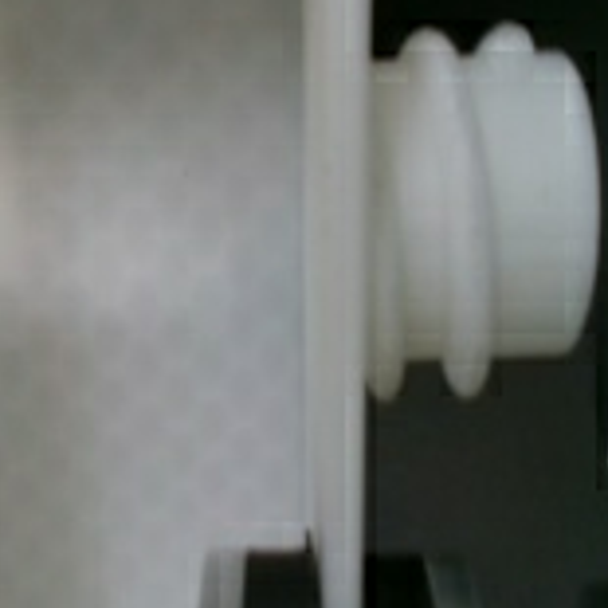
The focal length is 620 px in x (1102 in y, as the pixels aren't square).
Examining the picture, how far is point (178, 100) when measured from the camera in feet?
0.324

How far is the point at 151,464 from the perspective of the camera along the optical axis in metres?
0.115

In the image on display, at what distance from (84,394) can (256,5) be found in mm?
52

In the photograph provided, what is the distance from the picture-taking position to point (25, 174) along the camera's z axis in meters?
0.102

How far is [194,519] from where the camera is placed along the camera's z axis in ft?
0.384

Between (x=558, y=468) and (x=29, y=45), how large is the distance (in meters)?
0.102

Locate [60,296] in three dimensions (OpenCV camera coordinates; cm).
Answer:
(-4.3, -0.1, 10.9)

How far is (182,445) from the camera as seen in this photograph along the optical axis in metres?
0.113

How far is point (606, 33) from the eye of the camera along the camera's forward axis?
10.1cm

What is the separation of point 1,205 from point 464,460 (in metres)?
0.086

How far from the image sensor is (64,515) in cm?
11.9

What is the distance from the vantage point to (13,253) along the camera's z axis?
0.107 m

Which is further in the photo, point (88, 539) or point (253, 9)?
point (88, 539)

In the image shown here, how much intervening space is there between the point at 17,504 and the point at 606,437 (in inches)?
4.36

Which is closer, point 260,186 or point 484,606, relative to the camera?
point 260,186

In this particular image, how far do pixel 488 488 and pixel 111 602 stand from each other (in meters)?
0.073

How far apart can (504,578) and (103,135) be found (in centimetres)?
8.7

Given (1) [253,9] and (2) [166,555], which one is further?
(2) [166,555]

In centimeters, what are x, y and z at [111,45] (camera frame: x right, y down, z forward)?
(-3.0, -2.3, 9.6)

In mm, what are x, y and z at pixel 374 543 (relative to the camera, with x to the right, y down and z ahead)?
(13, 25, 119)

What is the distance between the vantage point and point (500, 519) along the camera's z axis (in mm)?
119
